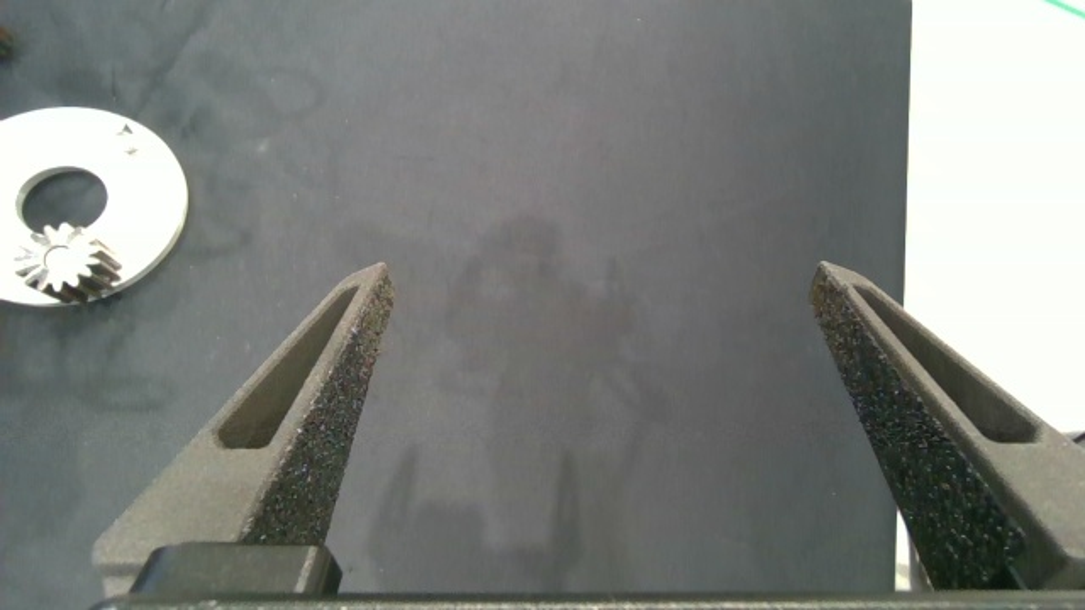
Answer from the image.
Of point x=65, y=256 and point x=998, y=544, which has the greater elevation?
point x=998, y=544
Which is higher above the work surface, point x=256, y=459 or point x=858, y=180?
point x=256, y=459
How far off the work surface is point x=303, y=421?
0.289 metres
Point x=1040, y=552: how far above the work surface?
0.319 metres
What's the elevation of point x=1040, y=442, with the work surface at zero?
0.314 metres
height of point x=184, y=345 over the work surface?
0.000 metres
